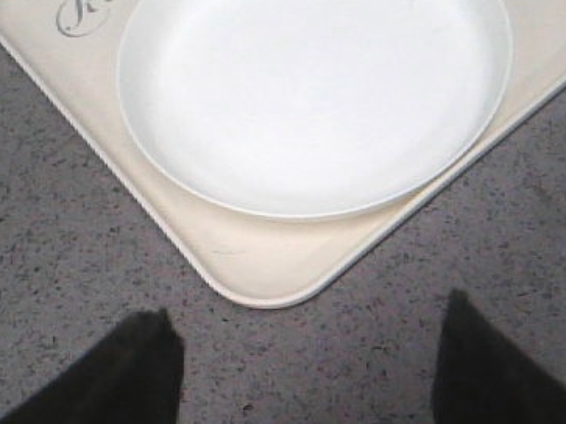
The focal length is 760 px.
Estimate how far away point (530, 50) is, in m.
0.364
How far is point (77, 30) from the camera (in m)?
0.404
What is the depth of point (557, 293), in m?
0.302
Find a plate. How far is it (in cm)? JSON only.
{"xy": [315, 61], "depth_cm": 37.2}
